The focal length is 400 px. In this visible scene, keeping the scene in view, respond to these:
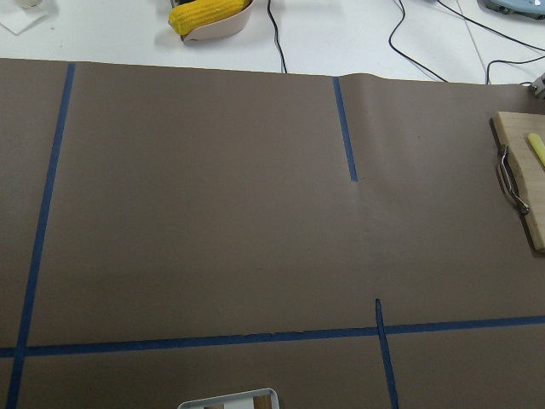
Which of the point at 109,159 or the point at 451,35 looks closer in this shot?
the point at 109,159

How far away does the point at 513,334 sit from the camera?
19.83 inches

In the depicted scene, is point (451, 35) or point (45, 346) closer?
point (45, 346)

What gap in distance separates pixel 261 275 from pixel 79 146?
0.29 m

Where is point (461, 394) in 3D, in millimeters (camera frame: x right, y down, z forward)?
(220, 220, 462)

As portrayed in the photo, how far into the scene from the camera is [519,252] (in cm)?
55.7

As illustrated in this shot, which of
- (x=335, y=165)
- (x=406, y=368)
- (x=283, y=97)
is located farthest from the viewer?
(x=283, y=97)

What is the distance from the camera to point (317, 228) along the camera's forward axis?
524mm

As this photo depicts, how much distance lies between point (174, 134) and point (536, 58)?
0.88m

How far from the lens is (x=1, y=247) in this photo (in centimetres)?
45.1

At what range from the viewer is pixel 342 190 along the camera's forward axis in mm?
555

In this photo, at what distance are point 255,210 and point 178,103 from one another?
0.655ft

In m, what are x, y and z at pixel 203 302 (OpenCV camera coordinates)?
(-0.080, 0.112, 0.461)

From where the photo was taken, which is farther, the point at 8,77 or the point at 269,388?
the point at 8,77

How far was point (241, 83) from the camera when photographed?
60.7 centimetres

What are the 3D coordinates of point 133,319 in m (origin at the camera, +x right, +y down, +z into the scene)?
(-0.156, 0.126, 0.441)

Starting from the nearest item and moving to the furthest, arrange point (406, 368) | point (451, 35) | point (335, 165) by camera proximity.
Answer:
1. point (406, 368)
2. point (335, 165)
3. point (451, 35)

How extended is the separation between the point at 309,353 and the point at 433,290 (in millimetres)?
185

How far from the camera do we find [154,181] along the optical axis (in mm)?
516

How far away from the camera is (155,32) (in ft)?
2.49

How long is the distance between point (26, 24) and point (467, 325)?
870mm

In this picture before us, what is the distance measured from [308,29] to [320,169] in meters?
0.42

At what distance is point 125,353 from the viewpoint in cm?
42.5
